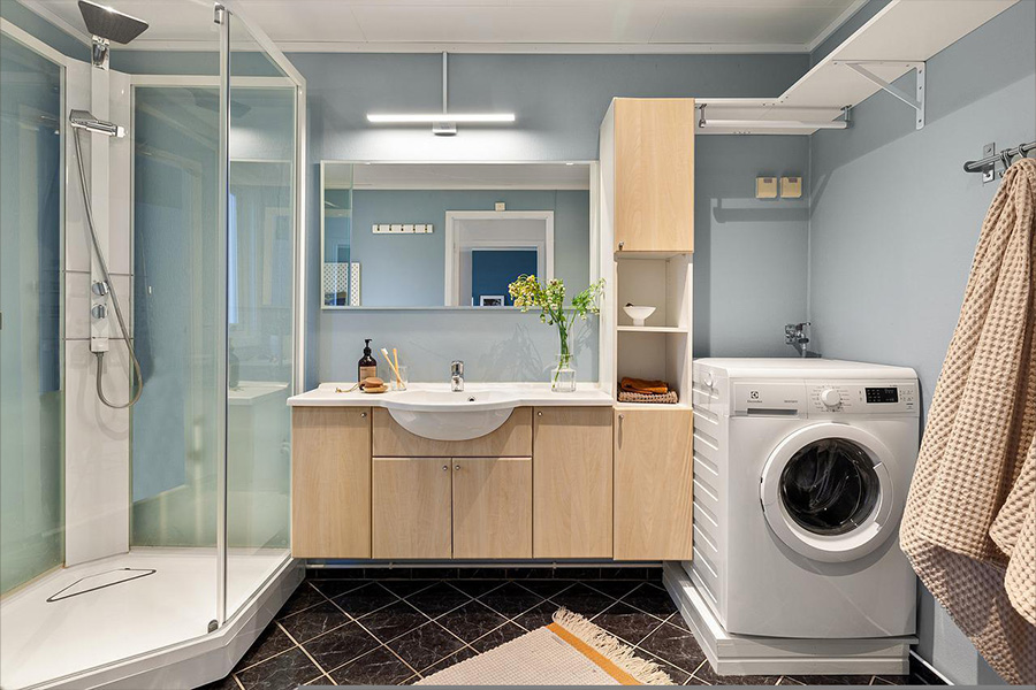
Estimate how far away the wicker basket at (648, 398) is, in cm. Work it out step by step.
Opposite edges: (617, 397), (678, 397)
Physical span ≈ 25.8 cm
Span in the image = 678 - 617 = 61 px
Focal length ≈ 580 px
Distance from the camera = focal length × physical span / span in the image = 580 × 25.8 / 61 = 245.3 cm
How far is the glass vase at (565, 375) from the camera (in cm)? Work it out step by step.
Opposite edges: (563, 352), (563, 392)
Physical span ≈ 18.3 cm
Span in the image = 392 - 352 = 40 px
Distance from the camera = focal length × physical span / span in the image = 580 × 18.3 / 40 = 265.4 cm
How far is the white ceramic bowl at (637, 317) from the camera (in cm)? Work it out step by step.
Opposite edges: (623, 308), (655, 310)
Physical span ≈ 14.3 cm
Span in the image = √((655 - 623)² + (310 - 308)²) = 32 px
Distance from the camera = focal length × physical span / span in the image = 580 × 14.3 / 32 = 259.2 cm
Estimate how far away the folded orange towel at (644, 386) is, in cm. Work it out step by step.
Opposite edges: (619, 384), (669, 389)
Physical span ≈ 22.1 cm
Span in the image = √((669 - 619)² + (389 - 384)²) = 50 px
Distance from the camera = focal length × physical span / span in the image = 580 × 22.1 / 50 = 256.4 cm
